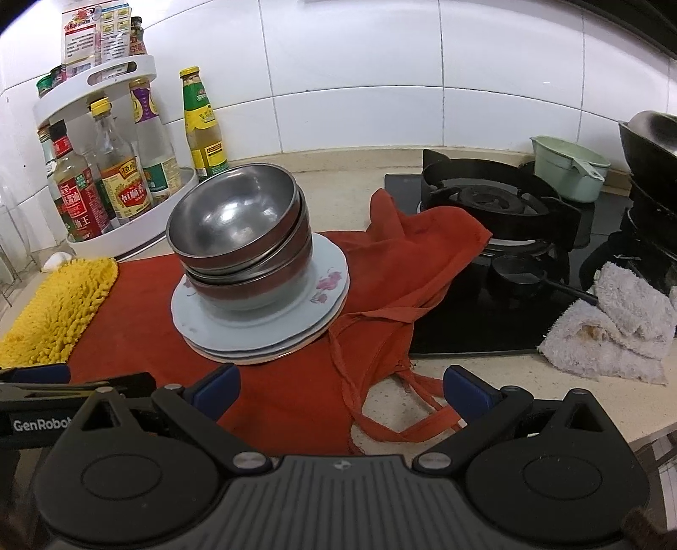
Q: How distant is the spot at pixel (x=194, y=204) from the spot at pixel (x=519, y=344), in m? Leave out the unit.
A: 0.294
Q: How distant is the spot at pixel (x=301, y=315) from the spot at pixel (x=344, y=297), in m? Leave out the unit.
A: 0.043
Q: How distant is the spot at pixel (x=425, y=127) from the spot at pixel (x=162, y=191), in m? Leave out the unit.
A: 0.504
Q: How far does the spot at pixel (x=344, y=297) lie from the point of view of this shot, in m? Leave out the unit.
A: 0.273
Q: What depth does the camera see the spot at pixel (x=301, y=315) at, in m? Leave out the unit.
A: 0.255
